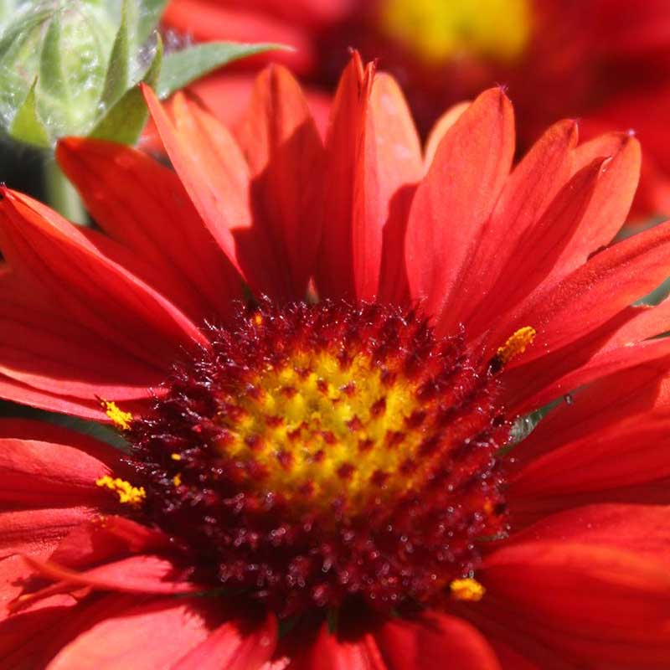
How long would a straight line from the yellow disc florets at (327, 456) to the red petal at (365, 182) be? A rough figure will do.
2 cm
Can you tell whether the yellow disc florets at (327, 456) is broader than 1.4 cm? Answer yes or no.
yes
What's the z-distance of the yellow disc florets at (327, 456) from the camera? A rough figure will do.
13 cm
Report the depth value at the green sepal at (203, 62). A rough figure will do.
15 cm
Which is the closer of the two, the green stem or the red petal at (365, 182)?
the red petal
